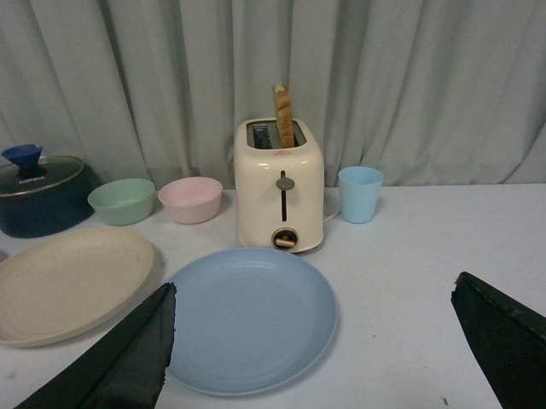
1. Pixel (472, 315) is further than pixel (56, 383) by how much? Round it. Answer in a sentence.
The offset in depth of pixel (472, 315) relative to pixel (56, 383) is 1 in.
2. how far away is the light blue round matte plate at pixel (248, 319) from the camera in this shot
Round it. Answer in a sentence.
From where the picture was taken, the light blue round matte plate at pixel (248, 319) is about 16 in away.
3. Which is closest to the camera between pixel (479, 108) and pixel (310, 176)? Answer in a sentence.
Of pixel (479, 108) and pixel (310, 176), the lower depth value goes to pixel (310, 176).
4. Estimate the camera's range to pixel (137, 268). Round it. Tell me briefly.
Pixel (137, 268) lies at roughly 19 in from the camera.
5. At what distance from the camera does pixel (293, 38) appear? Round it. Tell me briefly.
The distance between the lens and pixel (293, 38) is 22 in.
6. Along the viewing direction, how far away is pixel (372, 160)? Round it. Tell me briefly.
The photo places pixel (372, 160) at a depth of 27 in.
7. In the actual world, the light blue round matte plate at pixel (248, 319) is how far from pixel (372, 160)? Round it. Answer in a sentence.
The distance from the light blue round matte plate at pixel (248, 319) to pixel (372, 160) is 16 in.
